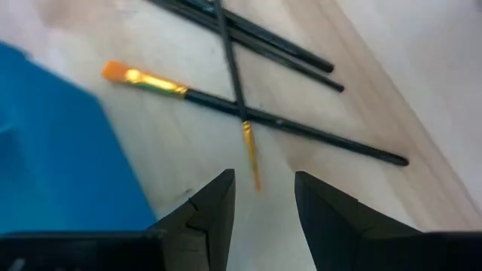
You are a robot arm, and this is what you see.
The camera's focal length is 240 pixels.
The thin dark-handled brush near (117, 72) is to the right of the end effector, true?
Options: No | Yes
No
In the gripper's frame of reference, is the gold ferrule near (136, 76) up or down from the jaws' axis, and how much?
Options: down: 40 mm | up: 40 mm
up: 40 mm
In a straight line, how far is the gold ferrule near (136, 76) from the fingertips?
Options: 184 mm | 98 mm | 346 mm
98 mm
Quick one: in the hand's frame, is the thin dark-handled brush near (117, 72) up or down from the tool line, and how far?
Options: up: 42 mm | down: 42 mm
up: 42 mm
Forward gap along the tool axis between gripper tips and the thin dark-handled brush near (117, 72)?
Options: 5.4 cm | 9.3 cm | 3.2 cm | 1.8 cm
5.4 cm
